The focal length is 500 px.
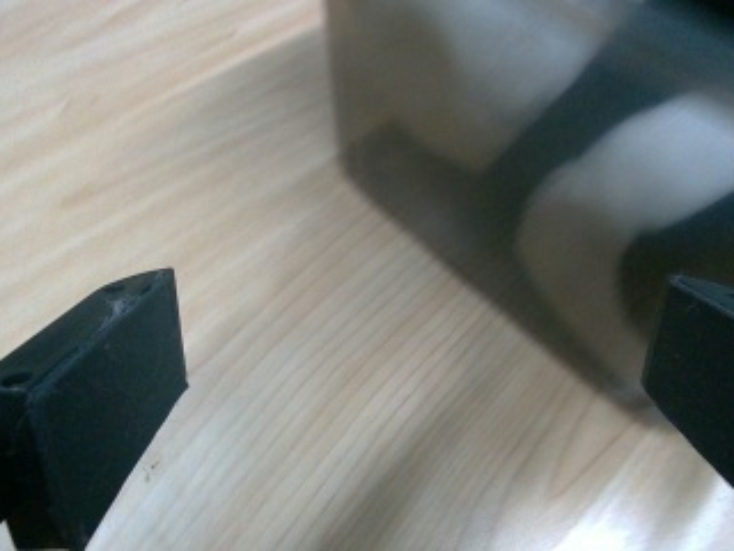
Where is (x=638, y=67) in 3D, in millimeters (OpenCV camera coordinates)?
(64, -49, 117)

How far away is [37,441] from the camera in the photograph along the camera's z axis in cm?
5.8

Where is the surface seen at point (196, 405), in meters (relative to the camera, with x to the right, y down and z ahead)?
(-0.060, 0.046, 0.175)

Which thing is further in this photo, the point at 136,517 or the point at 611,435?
the point at 611,435

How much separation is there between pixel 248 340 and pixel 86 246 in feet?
0.276

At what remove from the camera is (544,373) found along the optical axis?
19.1cm

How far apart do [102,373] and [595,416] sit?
17.1 cm

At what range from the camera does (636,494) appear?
16.8 cm

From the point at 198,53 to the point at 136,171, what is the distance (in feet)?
0.315

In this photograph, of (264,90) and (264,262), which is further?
(264,90)

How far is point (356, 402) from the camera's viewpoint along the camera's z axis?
179 mm

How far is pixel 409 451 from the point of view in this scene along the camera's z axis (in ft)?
0.562

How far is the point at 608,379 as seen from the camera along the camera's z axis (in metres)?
0.184

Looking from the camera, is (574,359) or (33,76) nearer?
(574,359)

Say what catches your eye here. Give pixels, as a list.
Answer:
- container wall (478, 193)

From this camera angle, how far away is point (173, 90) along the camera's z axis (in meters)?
0.268

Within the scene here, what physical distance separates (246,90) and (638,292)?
0.220 meters

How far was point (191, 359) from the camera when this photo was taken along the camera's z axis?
18.4cm
